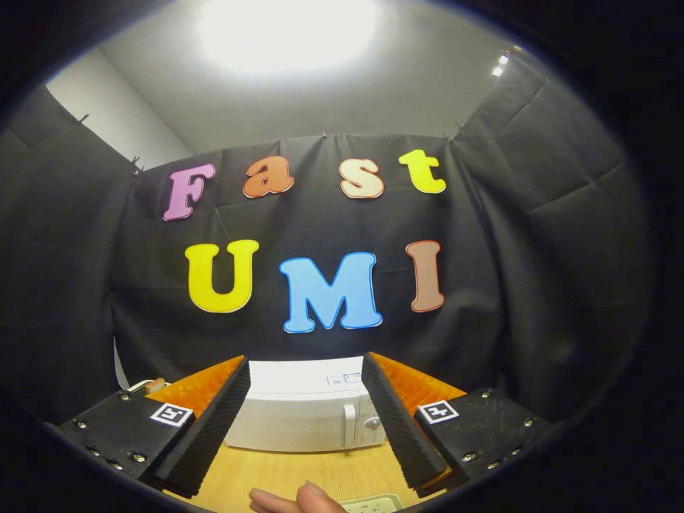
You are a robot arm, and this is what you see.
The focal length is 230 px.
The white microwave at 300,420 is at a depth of 0.357 meters.
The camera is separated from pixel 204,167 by 0.925 meters.
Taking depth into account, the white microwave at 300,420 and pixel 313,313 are 0.434 meters apart.
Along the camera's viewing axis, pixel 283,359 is 0.714 meters out.
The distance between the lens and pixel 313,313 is 0.758 meters.
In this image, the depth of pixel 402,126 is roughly 2.128 meters.
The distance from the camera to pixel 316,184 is 0.910 meters.
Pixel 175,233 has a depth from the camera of 0.795 meters.
